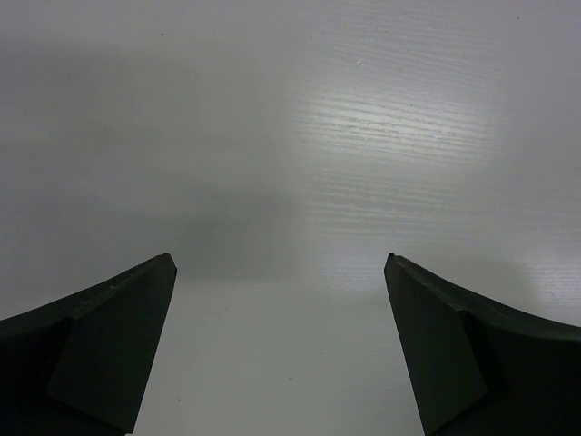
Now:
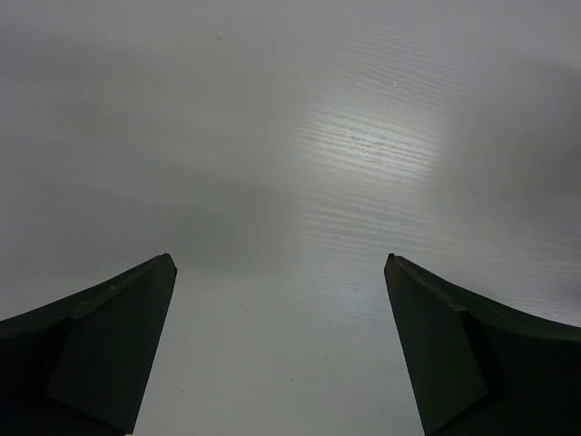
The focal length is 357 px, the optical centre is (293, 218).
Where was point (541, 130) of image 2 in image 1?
[525, 91]
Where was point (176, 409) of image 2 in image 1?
[176, 418]
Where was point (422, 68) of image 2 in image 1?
[386, 40]
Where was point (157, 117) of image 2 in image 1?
[110, 127]
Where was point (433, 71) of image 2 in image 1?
[399, 41]
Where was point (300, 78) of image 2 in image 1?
[254, 67]
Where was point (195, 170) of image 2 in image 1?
[158, 177]
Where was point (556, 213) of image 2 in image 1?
[550, 179]
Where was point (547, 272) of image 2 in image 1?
[547, 241]
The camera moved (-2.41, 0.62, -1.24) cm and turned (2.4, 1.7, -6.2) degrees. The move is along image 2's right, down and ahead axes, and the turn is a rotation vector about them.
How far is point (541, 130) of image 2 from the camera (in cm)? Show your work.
In image 1: (525, 91)
Lens distortion: small
With the camera's turn undone = (525, 91) rotated by (-2.4, -1.7, 6.2) degrees = (519, 134)
Disparity in x = 519 - 541 = -22 px
Pixels from centre = 519 - 293 = 226 px
Depth = (focal length · move right - pixels from centre · move ahead) / disparity = (357 · (-2.41) - 226 · (-1.24)) / (-22) = (-860.37 - (-280.24)) / (-22) = -580.13 / (-22) = 26.4 cm
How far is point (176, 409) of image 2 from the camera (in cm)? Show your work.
In image 1: (176, 418)
Lens distortion: small
With the camera's turn undone = (176, 418) rotated by (-2.4, -1.7, 6.2) degrees = (139, 425)
Disparity in x = 139 - 176 = -37 px
Pixels from centre = 139 - 293 = -154 px
Depth = (focal length · move right - pixels from centre · move ahead) / disparity = (357 · (-2.41) - (-154) · (-1.24)) / (-37) = (-860.37 - 190.96) / (-37) = -1051.33 / (-37) = 28.4 cm
